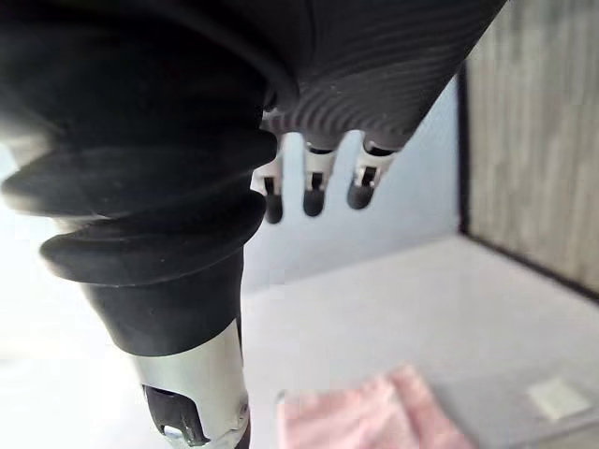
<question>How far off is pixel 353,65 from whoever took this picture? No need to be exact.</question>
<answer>The depth is 0.07 m.</answer>
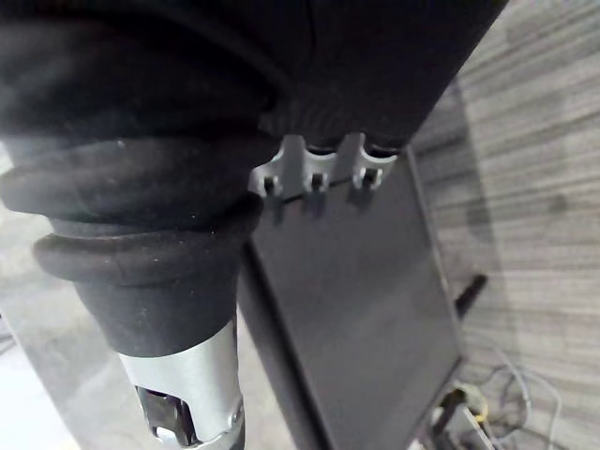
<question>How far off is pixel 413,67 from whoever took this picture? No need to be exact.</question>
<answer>The depth is 0.06 m.</answer>
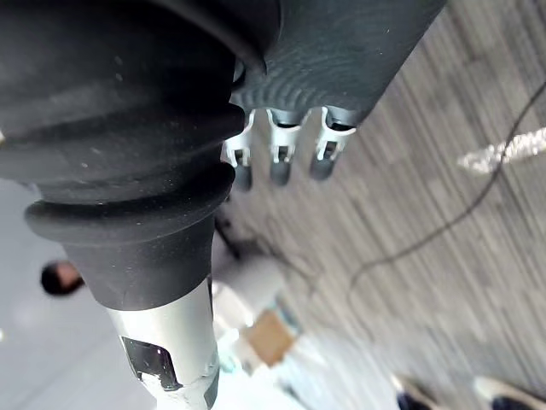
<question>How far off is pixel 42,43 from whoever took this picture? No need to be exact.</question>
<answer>The depth is 0.04 m.</answer>
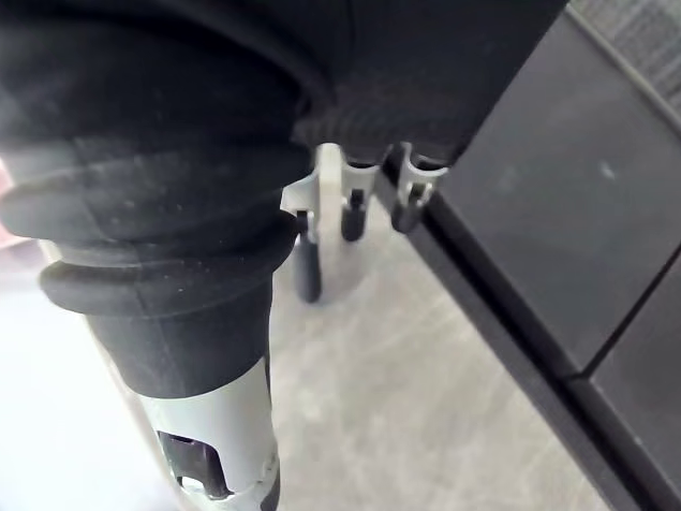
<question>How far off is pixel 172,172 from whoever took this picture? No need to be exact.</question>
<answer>The depth is 0.04 m.</answer>
